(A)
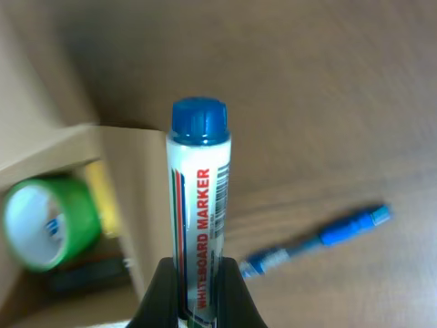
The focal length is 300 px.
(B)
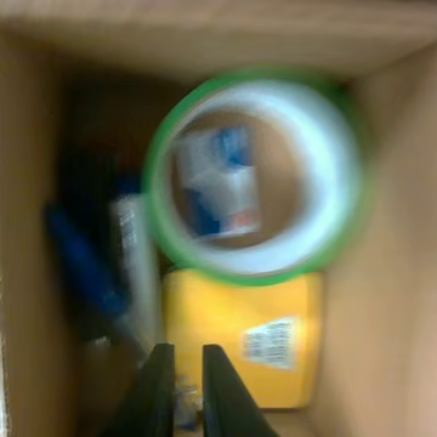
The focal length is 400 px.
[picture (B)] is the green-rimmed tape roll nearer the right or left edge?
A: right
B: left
A
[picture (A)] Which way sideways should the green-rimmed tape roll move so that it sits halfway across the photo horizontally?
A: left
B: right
B
